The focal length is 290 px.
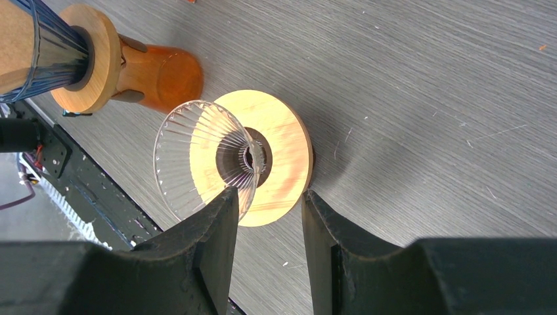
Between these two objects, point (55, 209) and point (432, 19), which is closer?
point (432, 19)

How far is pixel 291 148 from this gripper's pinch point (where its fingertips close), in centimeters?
8.7

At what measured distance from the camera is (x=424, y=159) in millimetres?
276

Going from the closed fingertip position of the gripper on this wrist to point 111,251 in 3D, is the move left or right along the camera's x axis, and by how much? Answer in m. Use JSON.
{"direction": "left", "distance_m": 0.020}

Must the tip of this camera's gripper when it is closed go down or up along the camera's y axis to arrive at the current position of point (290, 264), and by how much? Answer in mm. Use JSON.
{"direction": "down", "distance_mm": 106}

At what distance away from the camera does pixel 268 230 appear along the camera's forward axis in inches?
13.82

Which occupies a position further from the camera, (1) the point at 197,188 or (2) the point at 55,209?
(2) the point at 55,209

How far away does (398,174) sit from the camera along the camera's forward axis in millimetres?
286

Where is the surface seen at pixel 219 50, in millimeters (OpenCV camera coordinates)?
(-71, -143, 365)

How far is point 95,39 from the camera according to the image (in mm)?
251

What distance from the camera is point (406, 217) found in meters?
0.29

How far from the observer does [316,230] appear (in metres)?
0.09

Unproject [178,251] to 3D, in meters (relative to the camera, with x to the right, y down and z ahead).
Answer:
(-0.023, 0.022, 0.069)

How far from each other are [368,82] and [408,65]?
4.0 centimetres

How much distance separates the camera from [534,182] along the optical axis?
9.51 inches

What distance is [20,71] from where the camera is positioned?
195 mm

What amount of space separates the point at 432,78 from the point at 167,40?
0.34m

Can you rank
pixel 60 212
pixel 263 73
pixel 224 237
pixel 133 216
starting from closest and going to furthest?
pixel 224 237 < pixel 263 73 < pixel 133 216 < pixel 60 212

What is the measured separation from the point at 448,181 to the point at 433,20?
0.503 ft

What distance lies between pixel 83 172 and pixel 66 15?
311 mm

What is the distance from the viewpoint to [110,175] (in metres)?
0.47

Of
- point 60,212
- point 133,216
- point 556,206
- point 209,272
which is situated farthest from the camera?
point 60,212

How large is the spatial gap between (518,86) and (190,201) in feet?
0.98

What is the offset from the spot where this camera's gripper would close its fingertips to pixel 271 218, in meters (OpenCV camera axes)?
(0.000, 0.030, 0.092)

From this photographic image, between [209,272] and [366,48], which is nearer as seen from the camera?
[209,272]

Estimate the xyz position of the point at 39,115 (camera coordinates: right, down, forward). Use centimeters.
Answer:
(-45.6, -8.9, 54.2)

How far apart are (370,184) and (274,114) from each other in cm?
13.4
